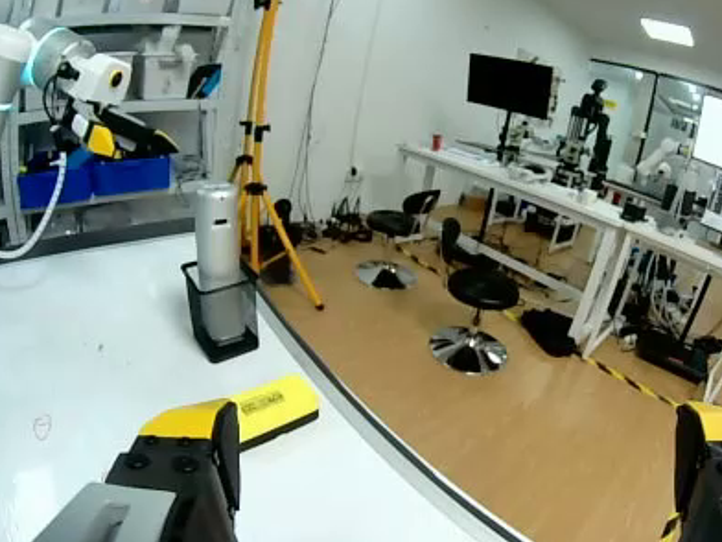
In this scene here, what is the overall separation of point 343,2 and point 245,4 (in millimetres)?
778

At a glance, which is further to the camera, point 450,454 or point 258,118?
point 258,118

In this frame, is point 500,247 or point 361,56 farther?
point 500,247

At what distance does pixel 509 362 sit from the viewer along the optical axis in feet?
5.634

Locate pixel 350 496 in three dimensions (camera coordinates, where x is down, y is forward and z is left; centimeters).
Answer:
(19.6, 30.0, 2.0)

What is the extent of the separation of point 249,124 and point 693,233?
2.450 metres

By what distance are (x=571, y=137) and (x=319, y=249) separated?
2.444 meters

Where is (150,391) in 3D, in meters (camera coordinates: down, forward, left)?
(0.135, 0.377, 0.244)

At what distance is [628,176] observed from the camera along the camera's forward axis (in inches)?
99.83

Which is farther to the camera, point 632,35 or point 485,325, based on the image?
point 632,35

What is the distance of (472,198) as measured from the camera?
13.749 ft

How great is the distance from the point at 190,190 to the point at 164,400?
1.742 meters

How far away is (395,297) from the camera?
87.16 inches

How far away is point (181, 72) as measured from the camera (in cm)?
159.3

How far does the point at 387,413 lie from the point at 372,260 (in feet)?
4.395

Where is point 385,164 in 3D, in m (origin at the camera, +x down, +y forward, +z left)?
(-0.903, 3.249, -0.196)

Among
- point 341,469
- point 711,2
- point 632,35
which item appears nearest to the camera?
point 341,469

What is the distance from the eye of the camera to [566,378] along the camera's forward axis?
160.0 centimetres

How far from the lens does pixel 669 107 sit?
3.587 meters

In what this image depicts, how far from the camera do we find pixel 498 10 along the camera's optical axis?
316.9cm

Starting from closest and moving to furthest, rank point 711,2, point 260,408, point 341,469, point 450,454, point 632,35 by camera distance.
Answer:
1. point 341,469
2. point 260,408
3. point 450,454
4. point 711,2
5. point 632,35

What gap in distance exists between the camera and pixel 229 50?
6.616 ft

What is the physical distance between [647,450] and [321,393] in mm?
1496
